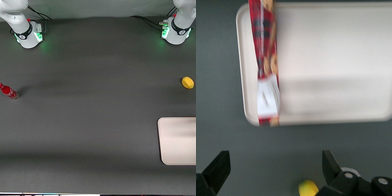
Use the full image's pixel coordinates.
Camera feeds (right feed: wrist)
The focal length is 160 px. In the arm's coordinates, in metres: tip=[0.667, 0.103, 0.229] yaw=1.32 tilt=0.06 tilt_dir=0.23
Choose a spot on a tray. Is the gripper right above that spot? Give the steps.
Tray: at (339, 60)
Where the gripper would land: (277, 107)
Gap right in the image ~ 0.138 m
Gap up in the image ~ 0.094 m
Image right, in the arm's axes = (cos(yaw), sin(yaw)) = (cos(1.32), sin(1.32)) = (0.248, 0.969)
Image up, in the arm's axes = (-sin(yaw), cos(yaw)) = (-0.969, 0.248)
Move = gap right * image right + gap up * image up = 0.138 * (0.248, 0.969) + 0.094 * (-0.969, 0.248) = (-0.057, 0.157) m
New position = tip + move = (0.667, 0.103) + (-0.057, 0.157) = (0.610, 0.260) m
Distance to move = sqrt((-0.057)**2 + 0.157**2) = 0.167 m
Lined up (within 0.02 m)? 0.167 >= 0.02, so no
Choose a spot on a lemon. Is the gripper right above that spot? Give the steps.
Lemon: at (307, 187)
Where the gripper would land: (277, 107)
Gap right in the image ~ 0.074 m
Gap up in the image ~ -0.235 m
Image right, in the arm's axes = (cos(yaw), sin(yaw)) = (cos(1.32), sin(1.32)) = (0.248, 0.969)
Image up, in the arm's axes = (-sin(yaw), cos(yaw)) = (-0.969, 0.248)
Move = gap right * image right + gap up * image up = 0.074 * (0.248, 0.969) + (-0.235) * (-0.969, 0.248) = (0.246, 0.013) m
New position = tip + move = (0.667, 0.103) + (0.246, 0.013) = (0.913, 0.116) m
Distance to move = sqrt(0.246**2 + 0.013**2) = 0.246 m
Lined up (within 0.02 m)? 0.246 >= 0.02, so no
